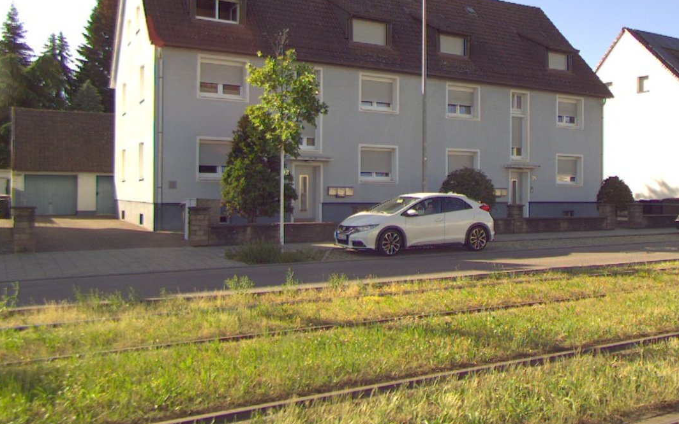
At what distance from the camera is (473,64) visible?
91.8 feet

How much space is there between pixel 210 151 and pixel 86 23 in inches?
2059

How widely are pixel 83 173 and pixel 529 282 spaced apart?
2870 centimetres

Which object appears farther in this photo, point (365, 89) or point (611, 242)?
point (365, 89)

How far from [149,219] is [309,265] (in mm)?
11379

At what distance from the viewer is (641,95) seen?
124ft

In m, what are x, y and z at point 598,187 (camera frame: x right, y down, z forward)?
(11.85, -1.07, 28.04)

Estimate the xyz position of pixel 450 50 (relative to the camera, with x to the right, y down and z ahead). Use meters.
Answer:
(5.06, -7.06, 28.00)

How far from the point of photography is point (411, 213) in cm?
1514

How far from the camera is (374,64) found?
25132mm

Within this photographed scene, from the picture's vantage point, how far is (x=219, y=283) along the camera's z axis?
395 inches

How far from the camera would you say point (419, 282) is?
9389 mm

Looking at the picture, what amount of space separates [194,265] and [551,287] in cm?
712

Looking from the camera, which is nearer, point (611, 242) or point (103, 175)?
point (611, 242)

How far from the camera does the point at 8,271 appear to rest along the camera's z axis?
38.5 ft

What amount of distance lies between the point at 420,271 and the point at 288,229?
7.44 meters

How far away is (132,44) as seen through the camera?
982 inches

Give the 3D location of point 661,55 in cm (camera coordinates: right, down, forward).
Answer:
(1975, -921, 3692)

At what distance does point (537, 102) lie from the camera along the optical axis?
29547mm

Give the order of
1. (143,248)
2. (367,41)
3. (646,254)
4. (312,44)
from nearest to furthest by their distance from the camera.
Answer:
(646,254), (143,248), (312,44), (367,41)

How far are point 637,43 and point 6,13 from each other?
60770 mm

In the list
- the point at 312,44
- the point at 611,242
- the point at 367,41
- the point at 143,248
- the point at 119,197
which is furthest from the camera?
the point at 119,197

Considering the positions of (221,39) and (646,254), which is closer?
(646,254)
